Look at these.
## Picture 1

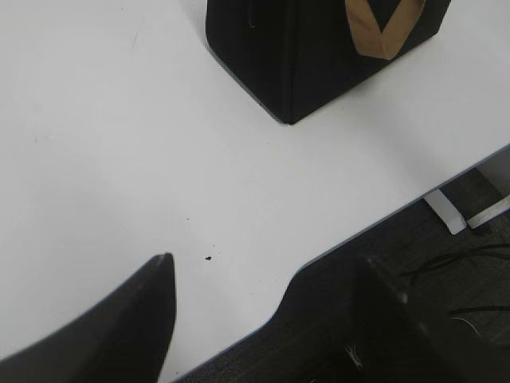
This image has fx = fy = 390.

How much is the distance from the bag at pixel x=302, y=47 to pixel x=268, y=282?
8.0 inches
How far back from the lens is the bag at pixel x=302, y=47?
13.4 inches
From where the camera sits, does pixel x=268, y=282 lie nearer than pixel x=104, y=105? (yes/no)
yes
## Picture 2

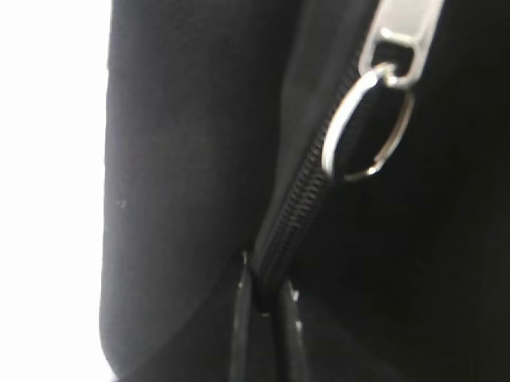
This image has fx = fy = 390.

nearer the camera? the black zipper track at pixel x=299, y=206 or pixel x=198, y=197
the black zipper track at pixel x=299, y=206
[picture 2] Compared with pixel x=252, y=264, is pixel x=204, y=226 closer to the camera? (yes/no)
no
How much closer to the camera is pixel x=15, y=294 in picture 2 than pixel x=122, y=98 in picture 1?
9.5 inches
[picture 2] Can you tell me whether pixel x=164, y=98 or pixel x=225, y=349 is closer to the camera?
pixel x=225, y=349
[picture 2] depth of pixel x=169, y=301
6.2 inches
